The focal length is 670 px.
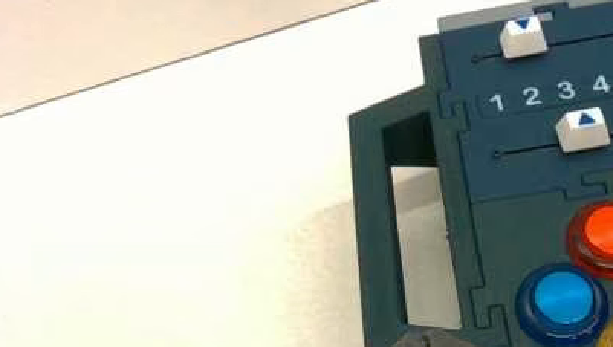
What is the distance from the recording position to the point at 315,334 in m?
0.329

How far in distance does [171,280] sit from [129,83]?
0.170 meters

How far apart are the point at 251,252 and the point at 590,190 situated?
0.617ft

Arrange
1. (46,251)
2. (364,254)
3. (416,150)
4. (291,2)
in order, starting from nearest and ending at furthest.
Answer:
(364,254) → (416,150) → (46,251) → (291,2)

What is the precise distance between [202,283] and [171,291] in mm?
17

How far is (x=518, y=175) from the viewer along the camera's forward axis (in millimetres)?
263

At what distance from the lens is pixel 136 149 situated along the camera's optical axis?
43.9 centimetres

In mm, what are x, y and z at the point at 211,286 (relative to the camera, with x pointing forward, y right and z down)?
(362, -50, 62)

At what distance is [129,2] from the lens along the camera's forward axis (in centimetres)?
45.3

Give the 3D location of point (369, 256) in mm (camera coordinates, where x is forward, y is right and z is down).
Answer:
(261, 25, 33)

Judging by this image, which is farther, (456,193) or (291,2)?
(291,2)

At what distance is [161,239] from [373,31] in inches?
7.61

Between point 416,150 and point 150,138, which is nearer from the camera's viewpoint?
point 416,150

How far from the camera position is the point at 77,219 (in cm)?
41.7

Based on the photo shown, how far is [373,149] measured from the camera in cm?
29.1

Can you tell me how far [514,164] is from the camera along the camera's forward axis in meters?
0.267

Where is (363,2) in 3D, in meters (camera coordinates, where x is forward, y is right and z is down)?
(0.470, 0.040, -0.117)

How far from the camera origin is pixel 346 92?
425 millimetres

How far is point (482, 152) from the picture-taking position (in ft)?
0.898

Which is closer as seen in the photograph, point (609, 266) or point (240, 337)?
point (609, 266)

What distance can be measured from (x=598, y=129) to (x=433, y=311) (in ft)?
0.357

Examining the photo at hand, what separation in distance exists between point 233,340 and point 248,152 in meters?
0.122

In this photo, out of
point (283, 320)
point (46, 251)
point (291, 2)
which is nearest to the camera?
point (283, 320)
